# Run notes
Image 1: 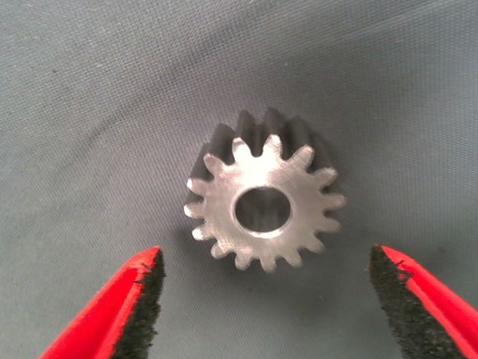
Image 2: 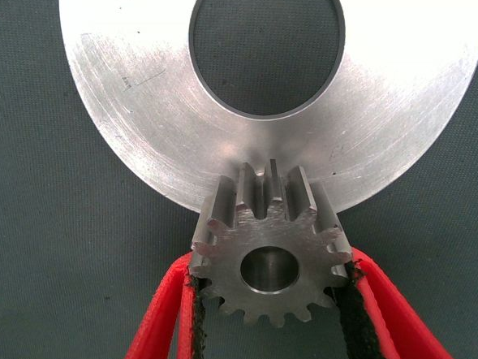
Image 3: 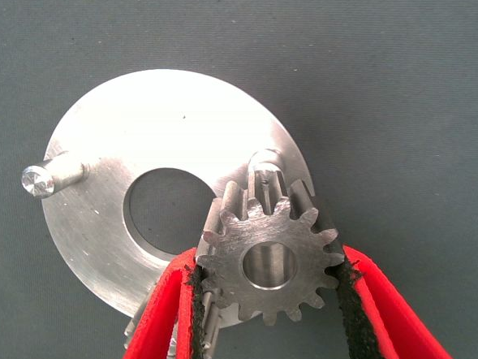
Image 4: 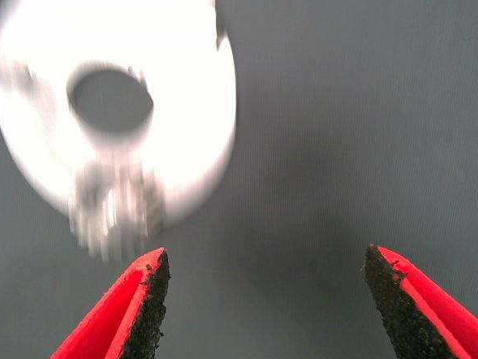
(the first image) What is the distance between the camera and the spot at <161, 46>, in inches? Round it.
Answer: 3 inches, roughly.
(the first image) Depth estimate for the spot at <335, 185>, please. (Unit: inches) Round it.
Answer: That's 4 inches.
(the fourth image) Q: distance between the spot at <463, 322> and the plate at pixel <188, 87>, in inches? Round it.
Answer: roughly 6 inches
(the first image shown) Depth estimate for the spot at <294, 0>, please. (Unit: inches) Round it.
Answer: Looks like 3 inches.
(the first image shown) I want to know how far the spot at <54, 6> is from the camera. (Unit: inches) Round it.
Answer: Approximately 3 inches.
